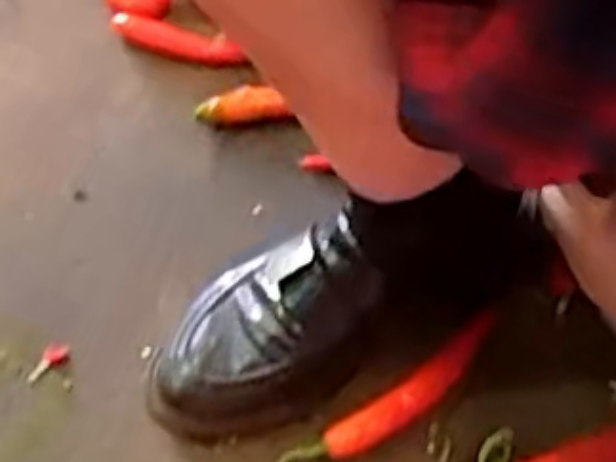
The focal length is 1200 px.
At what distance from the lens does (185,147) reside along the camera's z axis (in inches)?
31.63

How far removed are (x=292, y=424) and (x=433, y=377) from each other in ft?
0.276

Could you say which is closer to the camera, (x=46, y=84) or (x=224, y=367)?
(x=224, y=367)

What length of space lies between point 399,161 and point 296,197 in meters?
0.230

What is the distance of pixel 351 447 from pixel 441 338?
0.083 metres

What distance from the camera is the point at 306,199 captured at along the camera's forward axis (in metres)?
0.776

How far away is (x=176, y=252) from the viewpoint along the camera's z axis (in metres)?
0.753

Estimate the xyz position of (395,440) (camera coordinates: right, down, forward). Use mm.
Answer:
(49, 116, 665)

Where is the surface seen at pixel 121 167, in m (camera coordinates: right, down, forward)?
(-0.122, -0.042, 0.803)

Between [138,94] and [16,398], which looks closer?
[16,398]

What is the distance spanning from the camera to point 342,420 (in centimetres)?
66.0

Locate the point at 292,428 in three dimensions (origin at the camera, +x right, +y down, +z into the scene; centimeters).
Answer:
(-0.8, 11.0, 67.0)

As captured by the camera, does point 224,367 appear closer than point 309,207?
Yes

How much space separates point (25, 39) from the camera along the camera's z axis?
2.885ft

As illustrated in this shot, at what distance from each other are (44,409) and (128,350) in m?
0.058

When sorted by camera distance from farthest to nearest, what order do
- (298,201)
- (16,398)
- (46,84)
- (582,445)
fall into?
(46,84), (298,201), (16,398), (582,445)

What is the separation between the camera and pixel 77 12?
2.927 feet

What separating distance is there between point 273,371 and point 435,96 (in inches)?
11.64

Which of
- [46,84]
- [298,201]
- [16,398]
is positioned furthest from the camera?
[46,84]

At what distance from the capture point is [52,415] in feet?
2.260

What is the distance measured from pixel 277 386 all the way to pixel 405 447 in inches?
3.12

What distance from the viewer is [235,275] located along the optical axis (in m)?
0.699

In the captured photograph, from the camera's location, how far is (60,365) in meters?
0.711
